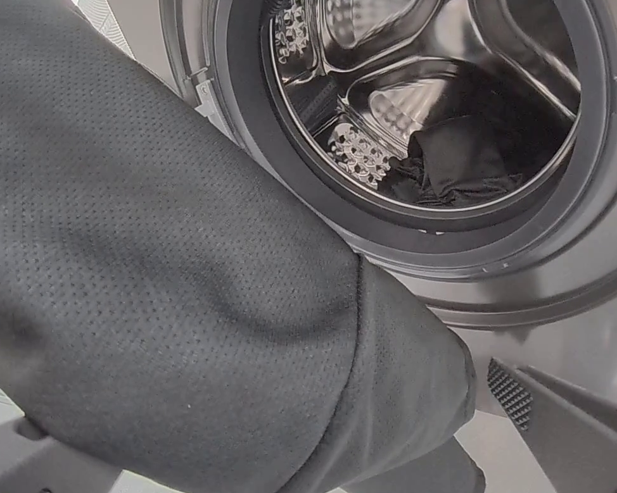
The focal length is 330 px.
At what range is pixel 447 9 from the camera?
34.3 cm

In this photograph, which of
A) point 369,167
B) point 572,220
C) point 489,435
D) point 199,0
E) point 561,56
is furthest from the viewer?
point 369,167

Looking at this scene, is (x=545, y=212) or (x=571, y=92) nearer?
(x=545, y=212)

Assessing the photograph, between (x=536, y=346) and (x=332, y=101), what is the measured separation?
483 millimetres

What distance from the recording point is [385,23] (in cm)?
41.9

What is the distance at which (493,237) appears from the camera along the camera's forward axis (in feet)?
0.82

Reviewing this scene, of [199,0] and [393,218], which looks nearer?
[199,0]

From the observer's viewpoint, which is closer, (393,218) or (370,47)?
(393,218)

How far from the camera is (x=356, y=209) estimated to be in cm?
37.3

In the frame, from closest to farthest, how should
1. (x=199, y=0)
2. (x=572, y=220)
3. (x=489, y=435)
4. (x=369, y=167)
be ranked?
(x=572, y=220) < (x=199, y=0) < (x=489, y=435) < (x=369, y=167)

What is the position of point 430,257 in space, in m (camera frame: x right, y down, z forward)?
(0.112, 0.012, 0.295)

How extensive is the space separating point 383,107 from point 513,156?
260mm

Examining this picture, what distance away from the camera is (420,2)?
0.36 metres

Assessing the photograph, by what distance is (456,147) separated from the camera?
14.89 inches

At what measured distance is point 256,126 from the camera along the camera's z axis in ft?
1.07

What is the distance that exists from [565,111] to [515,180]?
16.5 centimetres

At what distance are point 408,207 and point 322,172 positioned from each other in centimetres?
10.9

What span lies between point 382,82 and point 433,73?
3.93 inches

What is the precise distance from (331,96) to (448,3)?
256mm

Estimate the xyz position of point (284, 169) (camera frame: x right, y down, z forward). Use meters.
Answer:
(-0.026, -0.083, 0.352)

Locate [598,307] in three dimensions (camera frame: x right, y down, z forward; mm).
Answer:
(225, 56, 205)

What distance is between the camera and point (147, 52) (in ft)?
1.06

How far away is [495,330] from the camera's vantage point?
0.962 ft
